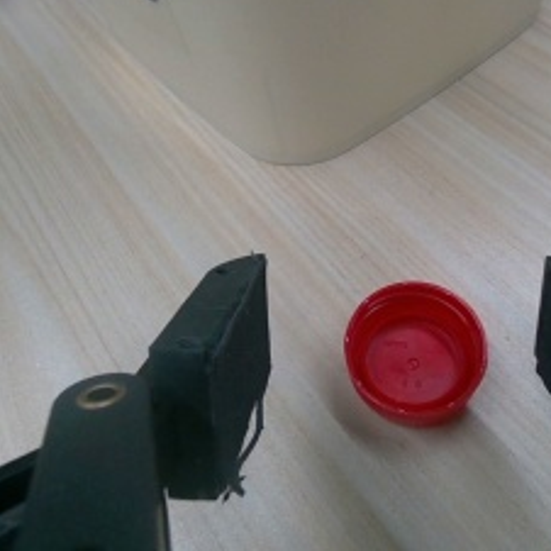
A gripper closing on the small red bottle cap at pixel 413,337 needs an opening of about 33 mm.
